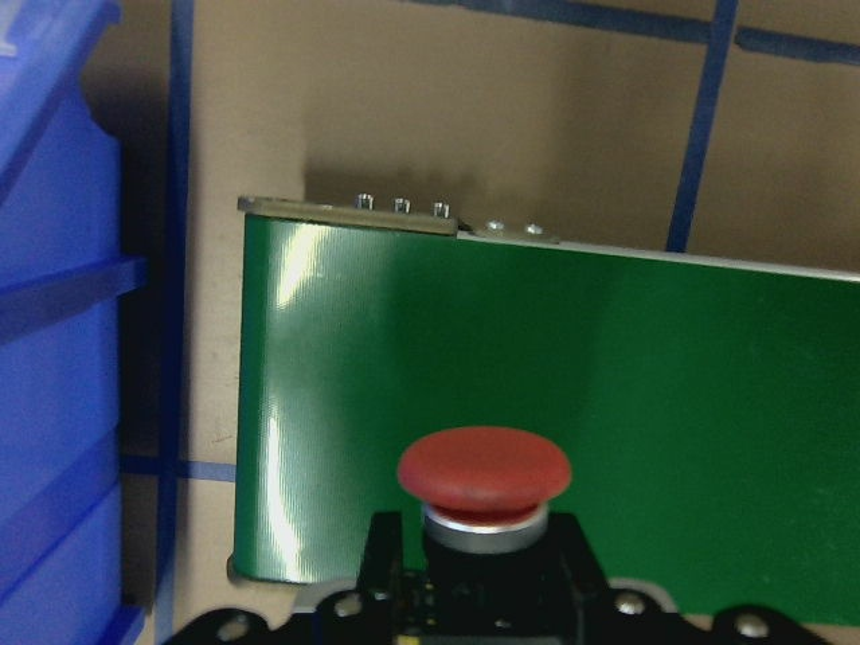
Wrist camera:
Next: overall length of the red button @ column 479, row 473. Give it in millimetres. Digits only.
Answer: 37
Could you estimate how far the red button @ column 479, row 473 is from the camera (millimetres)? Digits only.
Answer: 130
